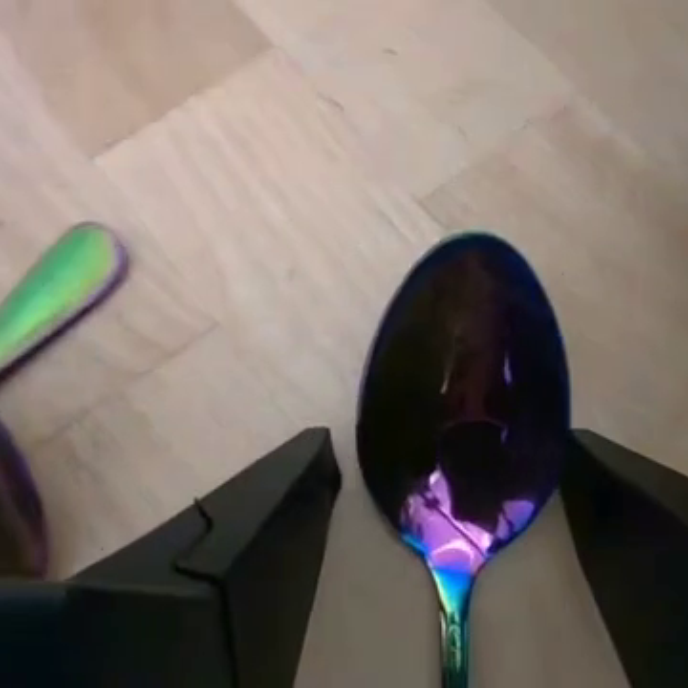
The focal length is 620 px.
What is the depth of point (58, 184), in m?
0.12
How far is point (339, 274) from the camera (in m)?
0.11
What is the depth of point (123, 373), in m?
0.11
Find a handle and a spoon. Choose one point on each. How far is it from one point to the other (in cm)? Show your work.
Handle: at (75, 276), depth ~ 11.0 cm
Spoon: at (465, 383), depth ~ 10.1 cm
Offset in the image plane ~ 7.1 cm
Depth offset = 11.0 - 10.1 = 0.9 cm
Distance = sqrt(offset in the image plane**2 + depth offset**2) = sqrt(7.1**2 + 0.9**2) = 7.2 cm
